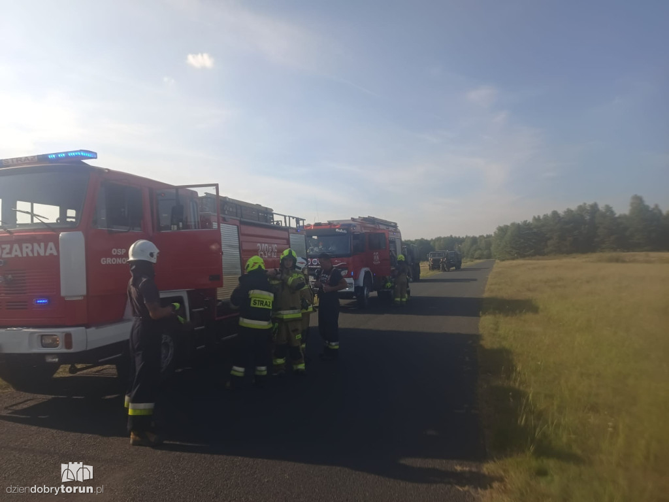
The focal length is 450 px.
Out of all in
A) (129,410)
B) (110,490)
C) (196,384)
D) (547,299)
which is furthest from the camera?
(547,299)

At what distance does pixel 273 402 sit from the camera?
5.62 metres

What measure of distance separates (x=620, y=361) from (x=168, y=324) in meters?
6.42

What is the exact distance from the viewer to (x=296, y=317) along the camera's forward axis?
6781 millimetres

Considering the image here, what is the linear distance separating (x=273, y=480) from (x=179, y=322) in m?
2.62

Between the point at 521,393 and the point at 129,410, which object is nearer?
the point at 129,410

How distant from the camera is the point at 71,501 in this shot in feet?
11.3

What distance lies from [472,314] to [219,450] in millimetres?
10995

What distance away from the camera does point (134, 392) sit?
446 centimetres

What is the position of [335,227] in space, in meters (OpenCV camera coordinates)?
(0.03, -0.78, 15.20)

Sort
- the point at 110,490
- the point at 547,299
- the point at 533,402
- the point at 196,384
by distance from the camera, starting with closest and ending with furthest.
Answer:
the point at 110,490 → the point at 533,402 → the point at 196,384 → the point at 547,299

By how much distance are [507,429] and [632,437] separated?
1080 mm

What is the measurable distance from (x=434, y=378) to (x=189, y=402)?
3.45 metres

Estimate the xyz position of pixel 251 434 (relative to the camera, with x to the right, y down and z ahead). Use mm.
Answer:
(-850, 1871, 4641)

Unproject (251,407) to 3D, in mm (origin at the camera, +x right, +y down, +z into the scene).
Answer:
(-993, 1880, 5461)

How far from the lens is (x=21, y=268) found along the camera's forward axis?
5.27 meters

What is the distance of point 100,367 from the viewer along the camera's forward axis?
295 inches

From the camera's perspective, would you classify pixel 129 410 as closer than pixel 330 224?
Yes

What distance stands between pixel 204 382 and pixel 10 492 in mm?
3139

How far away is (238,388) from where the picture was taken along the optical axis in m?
6.14

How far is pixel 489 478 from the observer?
3.69 m

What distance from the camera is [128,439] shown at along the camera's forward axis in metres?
4.58

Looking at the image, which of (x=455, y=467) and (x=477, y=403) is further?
(x=477, y=403)
